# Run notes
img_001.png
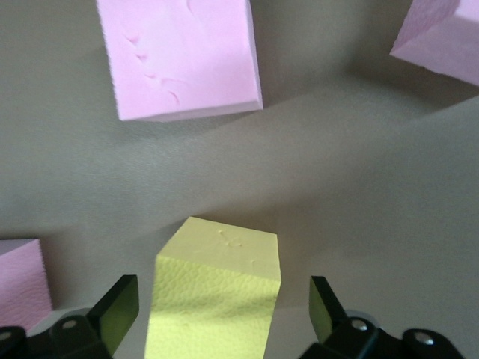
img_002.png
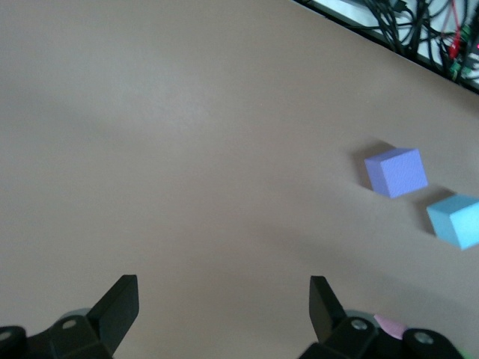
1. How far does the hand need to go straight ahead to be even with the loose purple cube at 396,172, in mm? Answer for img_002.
282 mm
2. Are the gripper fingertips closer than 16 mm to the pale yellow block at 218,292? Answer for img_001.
no
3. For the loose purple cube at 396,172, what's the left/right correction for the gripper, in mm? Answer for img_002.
right: 245 mm
